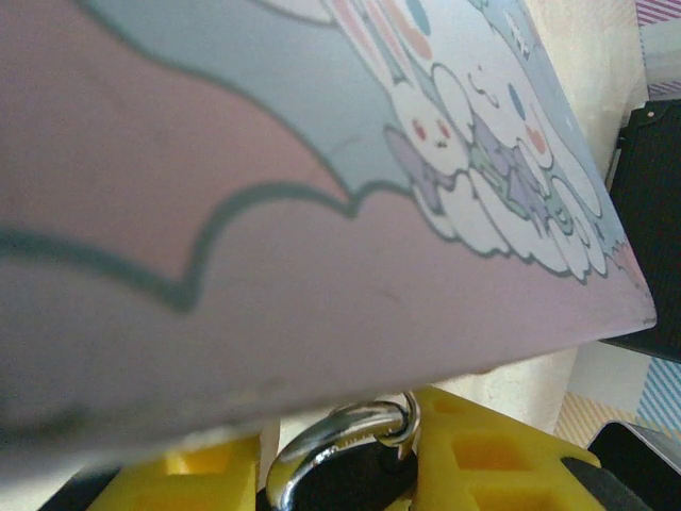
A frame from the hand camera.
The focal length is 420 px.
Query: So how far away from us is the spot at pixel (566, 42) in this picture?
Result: 359 millimeters
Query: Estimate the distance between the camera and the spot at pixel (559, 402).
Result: 552 millimeters
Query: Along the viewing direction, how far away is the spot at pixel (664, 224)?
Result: 463 millimeters
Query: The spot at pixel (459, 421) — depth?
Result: 75 millimeters
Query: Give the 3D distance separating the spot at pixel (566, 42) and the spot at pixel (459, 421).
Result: 400 millimeters
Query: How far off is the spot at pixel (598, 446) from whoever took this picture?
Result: 142 millimeters
